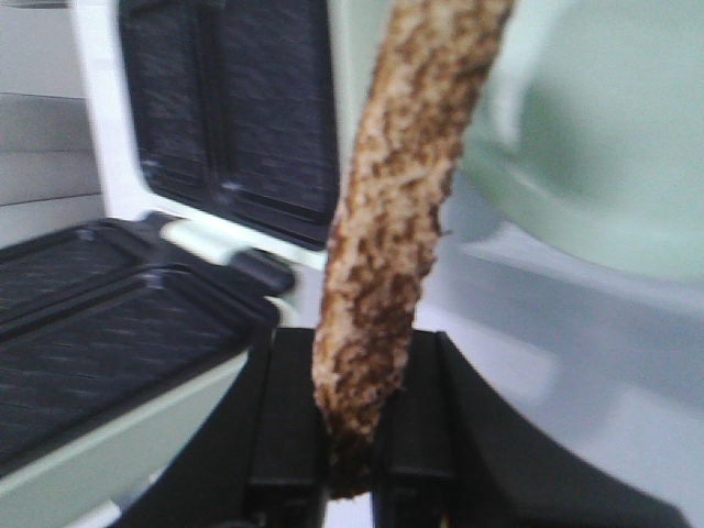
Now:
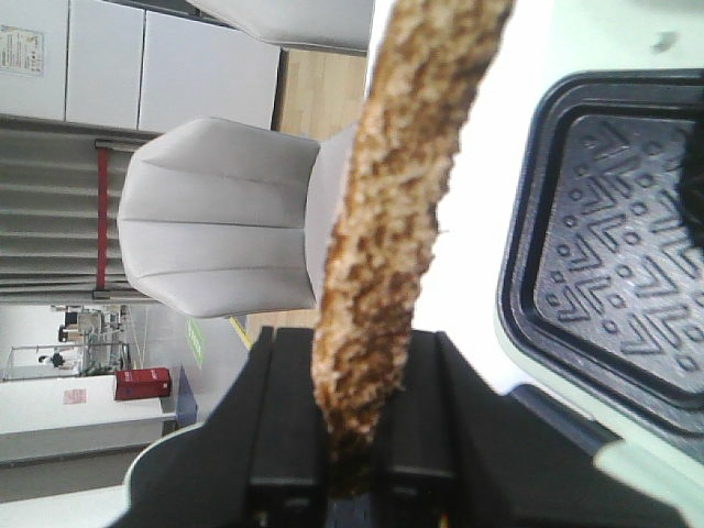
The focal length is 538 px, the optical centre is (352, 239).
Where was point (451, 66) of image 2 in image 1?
moved
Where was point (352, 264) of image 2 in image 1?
moved
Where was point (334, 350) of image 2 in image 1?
moved
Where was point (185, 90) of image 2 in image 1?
out of view
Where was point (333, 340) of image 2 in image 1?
moved
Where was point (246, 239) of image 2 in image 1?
[63, 209]
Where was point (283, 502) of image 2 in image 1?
on the gripper
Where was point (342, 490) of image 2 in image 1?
on the gripper
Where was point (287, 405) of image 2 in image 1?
on the gripper
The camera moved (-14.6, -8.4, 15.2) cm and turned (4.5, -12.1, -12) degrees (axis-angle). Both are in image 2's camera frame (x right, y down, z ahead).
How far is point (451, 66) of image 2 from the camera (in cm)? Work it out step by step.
Match in image 1: it moved, so can't triangulate
Depth ≈ 7.4 cm
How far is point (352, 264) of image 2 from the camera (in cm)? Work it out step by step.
Match in image 1: it moved, so can't triangulate
Depth ≈ 8.1 cm
